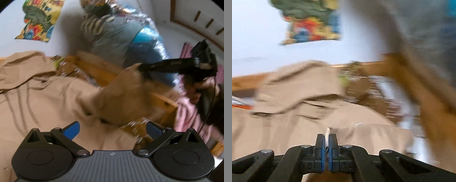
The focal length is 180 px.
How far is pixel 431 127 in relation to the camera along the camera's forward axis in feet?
1.36

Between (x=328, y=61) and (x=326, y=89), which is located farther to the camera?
(x=328, y=61)

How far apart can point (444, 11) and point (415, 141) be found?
309 mm

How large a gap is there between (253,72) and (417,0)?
0.69 meters

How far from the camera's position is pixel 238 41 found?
65.6 centimetres

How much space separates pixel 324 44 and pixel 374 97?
0.32 metres

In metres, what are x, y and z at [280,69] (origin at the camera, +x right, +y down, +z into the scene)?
(-0.224, -0.077, 0.616)

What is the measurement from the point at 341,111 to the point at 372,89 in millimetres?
110

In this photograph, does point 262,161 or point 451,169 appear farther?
point 451,169

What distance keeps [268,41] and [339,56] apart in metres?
0.29

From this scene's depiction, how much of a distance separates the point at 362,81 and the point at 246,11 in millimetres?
533

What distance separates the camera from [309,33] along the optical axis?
670 mm

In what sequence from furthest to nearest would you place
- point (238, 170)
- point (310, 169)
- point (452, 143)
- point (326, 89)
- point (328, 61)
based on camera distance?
point (328, 61) → point (326, 89) → point (452, 143) → point (310, 169) → point (238, 170)

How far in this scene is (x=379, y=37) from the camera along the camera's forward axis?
2.272ft

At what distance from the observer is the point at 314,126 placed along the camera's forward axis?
1.655 feet

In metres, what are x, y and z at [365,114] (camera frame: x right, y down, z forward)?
(0.055, 0.061, 0.472)

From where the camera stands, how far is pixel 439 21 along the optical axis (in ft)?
0.83

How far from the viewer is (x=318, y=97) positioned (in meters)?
0.58

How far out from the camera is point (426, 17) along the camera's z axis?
0.918 feet

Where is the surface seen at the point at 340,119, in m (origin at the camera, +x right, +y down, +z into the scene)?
(-0.010, 0.076, 0.496)

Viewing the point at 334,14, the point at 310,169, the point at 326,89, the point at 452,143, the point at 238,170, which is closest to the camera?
the point at 238,170

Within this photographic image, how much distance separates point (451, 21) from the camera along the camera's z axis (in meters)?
0.23
